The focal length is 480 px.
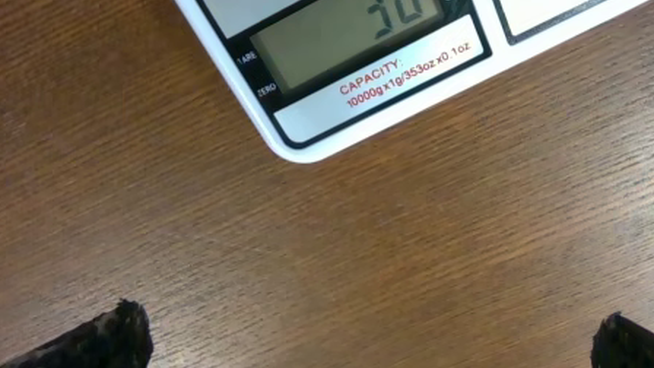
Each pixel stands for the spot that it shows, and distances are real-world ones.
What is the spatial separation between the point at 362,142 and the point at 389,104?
0.94 inches

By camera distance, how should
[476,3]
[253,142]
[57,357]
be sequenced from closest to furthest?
1. [57,357]
2. [476,3]
3. [253,142]

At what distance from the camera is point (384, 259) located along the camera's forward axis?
0.590ft

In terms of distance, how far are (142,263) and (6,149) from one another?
0.197ft

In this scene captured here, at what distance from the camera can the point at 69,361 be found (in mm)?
77

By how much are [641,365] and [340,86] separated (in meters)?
0.102

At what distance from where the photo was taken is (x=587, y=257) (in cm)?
17.3

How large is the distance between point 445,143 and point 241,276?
92mm

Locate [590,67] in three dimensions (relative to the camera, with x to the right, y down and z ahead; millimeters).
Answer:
(89, -39, 150)

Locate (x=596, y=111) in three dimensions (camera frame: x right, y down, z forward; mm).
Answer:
(94, -25, 154)

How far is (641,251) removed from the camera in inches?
6.73

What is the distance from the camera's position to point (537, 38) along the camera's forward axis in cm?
13.4

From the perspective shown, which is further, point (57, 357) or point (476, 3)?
point (476, 3)

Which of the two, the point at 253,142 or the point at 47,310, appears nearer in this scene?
the point at 253,142

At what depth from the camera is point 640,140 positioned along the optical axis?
15.6 centimetres

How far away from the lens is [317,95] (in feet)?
0.469

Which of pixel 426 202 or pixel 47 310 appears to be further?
pixel 47 310

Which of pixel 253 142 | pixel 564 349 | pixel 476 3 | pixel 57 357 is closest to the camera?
pixel 57 357

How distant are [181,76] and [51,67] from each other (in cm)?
4.2

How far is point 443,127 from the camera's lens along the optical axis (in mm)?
161

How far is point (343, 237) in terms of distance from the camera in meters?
0.178

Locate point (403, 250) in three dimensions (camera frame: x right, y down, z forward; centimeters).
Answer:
(2.9, 2.5, 17.8)
